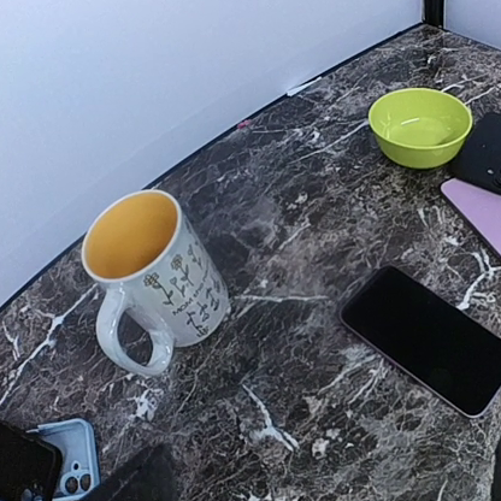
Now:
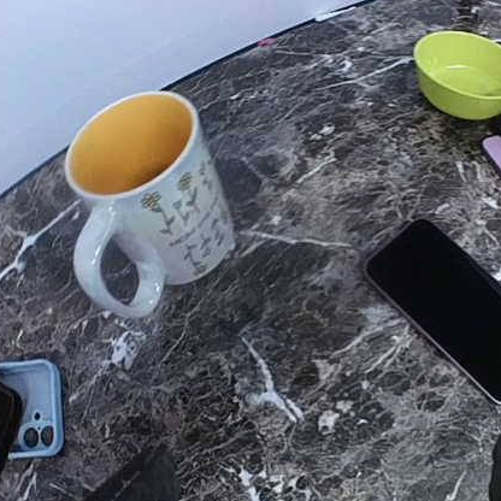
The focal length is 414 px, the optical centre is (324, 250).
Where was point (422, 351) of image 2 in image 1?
[396, 379]
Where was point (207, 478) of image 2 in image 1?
out of view
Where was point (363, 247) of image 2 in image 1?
[338, 297]
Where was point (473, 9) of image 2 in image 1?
[429, 58]
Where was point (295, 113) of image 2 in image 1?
[273, 187]
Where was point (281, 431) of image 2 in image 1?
[281, 460]
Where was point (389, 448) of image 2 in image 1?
[375, 466]
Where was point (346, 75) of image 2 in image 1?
[315, 145]
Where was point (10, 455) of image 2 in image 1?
out of view
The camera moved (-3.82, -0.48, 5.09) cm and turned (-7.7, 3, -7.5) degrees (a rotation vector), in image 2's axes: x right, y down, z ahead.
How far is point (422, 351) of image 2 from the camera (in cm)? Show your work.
In image 1: (396, 379)
Lens distortion: too large to triangulate
Estimated depth ≈ 27.7 cm
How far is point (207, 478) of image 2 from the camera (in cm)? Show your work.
In image 1: out of view, so can't triangulate
Estimated depth ≈ 23.7 cm
